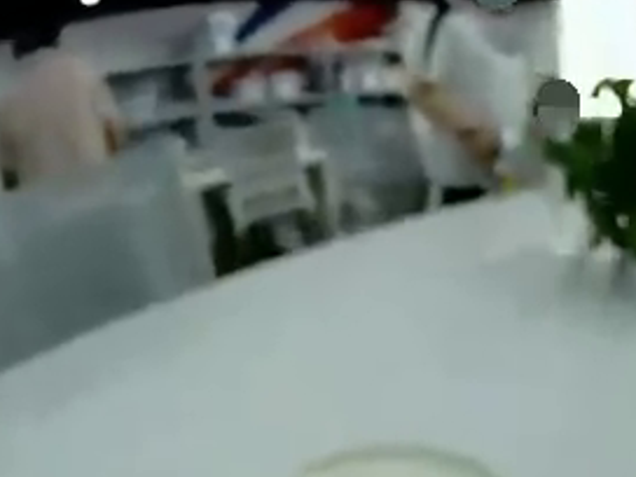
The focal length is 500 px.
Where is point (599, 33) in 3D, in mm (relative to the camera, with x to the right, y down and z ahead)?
(3114, -2610, 4860)

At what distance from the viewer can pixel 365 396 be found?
0.46 m

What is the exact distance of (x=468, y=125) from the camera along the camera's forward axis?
128.1cm

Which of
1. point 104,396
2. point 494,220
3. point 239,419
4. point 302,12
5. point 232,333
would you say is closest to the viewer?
point 239,419

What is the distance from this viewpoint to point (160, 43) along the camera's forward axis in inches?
182.12

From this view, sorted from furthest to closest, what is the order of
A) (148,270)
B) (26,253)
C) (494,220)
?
1. (494,220)
2. (148,270)
3. (26,253)

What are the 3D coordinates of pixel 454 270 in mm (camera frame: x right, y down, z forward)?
(215, 47, 767)

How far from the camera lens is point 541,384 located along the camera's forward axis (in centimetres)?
42.6

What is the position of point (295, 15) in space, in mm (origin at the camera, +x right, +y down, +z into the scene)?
(-314, -2595, 5353)

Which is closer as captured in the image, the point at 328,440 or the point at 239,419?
the point at 328,440

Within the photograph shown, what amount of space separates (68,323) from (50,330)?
0.04 metres

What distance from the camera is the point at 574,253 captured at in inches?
30.62

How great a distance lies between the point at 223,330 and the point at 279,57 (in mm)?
5106

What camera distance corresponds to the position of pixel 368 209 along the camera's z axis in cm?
186.5

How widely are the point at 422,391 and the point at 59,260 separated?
2.037ft

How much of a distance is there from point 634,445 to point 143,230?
2.562ft

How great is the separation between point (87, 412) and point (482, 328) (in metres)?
0.47

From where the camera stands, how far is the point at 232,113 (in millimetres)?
5052

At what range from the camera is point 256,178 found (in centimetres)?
276.1

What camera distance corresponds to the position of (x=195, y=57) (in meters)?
4.82

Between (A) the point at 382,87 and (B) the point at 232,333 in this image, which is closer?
(B) the point at 232,333

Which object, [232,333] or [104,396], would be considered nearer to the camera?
[104,396]

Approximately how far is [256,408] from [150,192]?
51.3 centimetres
